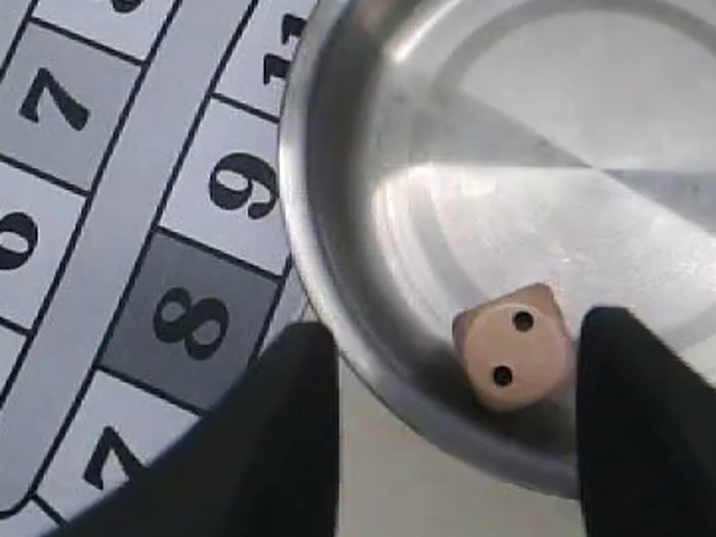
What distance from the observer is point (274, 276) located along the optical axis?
12.18 inches

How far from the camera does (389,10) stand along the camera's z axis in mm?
289

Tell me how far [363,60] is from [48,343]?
13.3 centimetres

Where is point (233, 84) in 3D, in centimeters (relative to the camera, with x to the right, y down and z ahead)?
(-4.1, -6.0, 31.6)

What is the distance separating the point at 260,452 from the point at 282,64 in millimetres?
242

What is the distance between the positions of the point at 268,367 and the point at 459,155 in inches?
8.06

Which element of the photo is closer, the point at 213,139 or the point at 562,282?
the point at 562,282

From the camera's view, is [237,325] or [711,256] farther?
[237,325]

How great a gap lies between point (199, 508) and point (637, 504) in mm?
42

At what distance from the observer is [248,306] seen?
0.31m

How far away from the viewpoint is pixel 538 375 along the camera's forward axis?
10.37 inches

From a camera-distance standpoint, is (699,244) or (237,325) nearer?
(699,244)

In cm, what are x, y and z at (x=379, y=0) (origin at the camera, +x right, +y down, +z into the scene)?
(0.6, -7.8, 28.0)

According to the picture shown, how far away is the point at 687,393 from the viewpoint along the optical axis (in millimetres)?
93

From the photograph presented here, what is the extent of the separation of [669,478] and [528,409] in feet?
0.66

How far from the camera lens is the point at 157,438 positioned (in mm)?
312

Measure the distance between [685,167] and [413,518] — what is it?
0.13m

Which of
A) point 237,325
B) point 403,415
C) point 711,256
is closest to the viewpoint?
point 403,415

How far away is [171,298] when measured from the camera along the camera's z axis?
0.31 metres

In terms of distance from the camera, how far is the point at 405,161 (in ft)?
0.99

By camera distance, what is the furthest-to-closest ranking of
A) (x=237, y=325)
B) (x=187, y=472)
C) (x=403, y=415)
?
1. (x=237, y=325)
2. (x=403, y=415)
3. (x=187, y=472)

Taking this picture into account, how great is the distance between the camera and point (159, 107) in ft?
1.05

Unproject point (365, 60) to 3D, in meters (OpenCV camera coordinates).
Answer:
(0.002, -0.063, 0.292)
